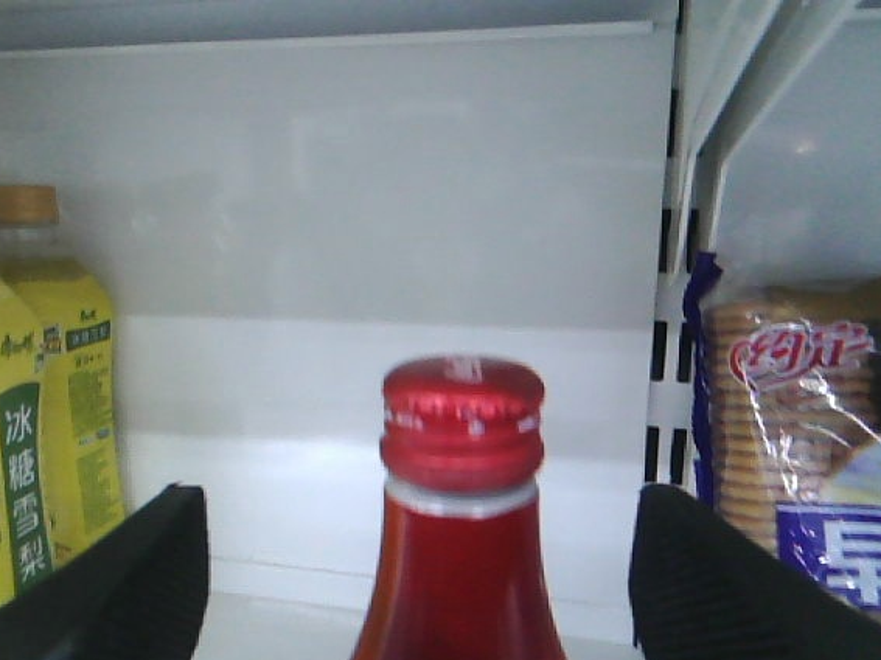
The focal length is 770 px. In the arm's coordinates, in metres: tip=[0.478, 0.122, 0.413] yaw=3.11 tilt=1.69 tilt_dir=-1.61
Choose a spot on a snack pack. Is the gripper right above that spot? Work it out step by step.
Snack pack: pixel (807, 402)
Where the gripper would land: (422, 539)
Offset right in the image: about 0.134 m
Offset up in the image: about 0.140 m
Image right, in the arm's axes = (cos(yaw), sin(yaw)) = (cos(3.11), sin(3.11)) = (-1.000, 0.032)
Image up, in the arm's axes = (-sin(yaw), cos(yaw)) = (-0.032, -1.000)
Move = offset right * image right + offset up * image up = 0.134 * (-1.000, 0.032) + 0.140 * (-0.032, -1.000) = (-0.138, -0.136) m
Goal = tip + move = (0.478, 0.122) + (-0.138, -0.136) = (0.340, -0.014) m
Distance to move = sqrt((-0.138)^2 + (-0.136)^2) = 0.194 m
Lined up (within 0.02 m)? 0.194 >= 0.02, so no
